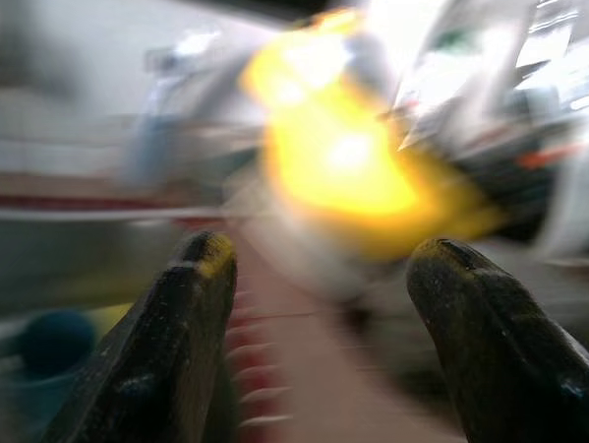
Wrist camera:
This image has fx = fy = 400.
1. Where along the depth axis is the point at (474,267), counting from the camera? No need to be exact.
81 mm
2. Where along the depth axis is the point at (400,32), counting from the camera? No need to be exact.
529 mm
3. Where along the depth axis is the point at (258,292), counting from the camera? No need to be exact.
338 mm
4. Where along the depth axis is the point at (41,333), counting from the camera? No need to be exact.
350 mm
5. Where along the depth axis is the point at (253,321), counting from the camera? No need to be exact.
306 mm
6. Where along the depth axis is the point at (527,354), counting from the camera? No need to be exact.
61 mm
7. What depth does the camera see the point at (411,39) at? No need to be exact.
538 mm
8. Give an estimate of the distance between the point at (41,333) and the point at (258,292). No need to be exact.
197 mm
